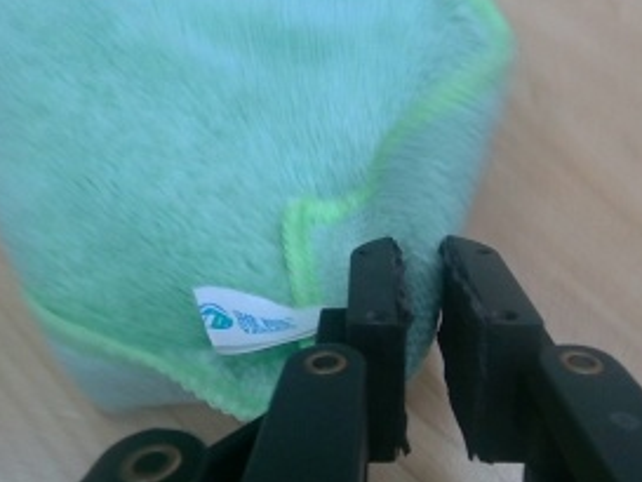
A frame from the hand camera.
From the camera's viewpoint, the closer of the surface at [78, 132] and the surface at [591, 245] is the surface at [591, 245].
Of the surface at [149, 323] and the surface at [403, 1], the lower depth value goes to the surface at [149, 323].
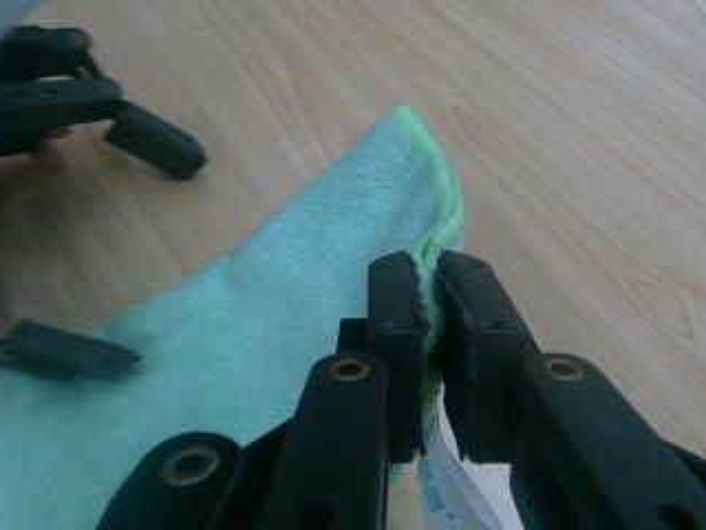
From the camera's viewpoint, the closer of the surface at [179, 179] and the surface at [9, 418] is the surface at [9, 418].
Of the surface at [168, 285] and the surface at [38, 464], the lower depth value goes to the surface at [38, 464].
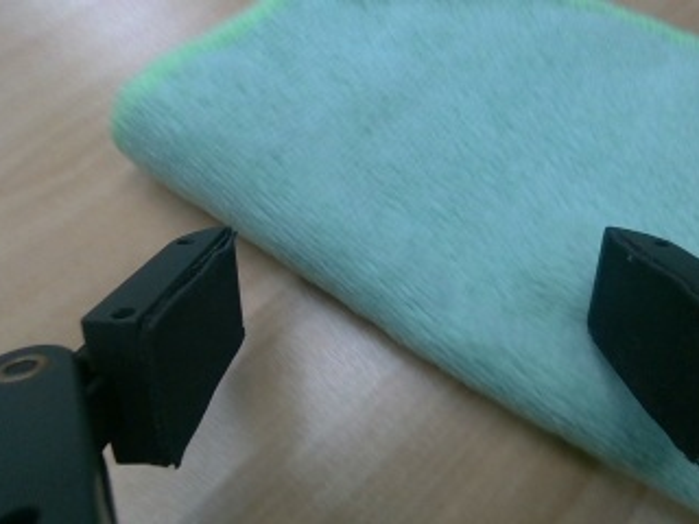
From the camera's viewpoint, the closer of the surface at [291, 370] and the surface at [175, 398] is the surface at [175, 398].
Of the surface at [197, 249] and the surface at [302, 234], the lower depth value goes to the surface at [197, 249].
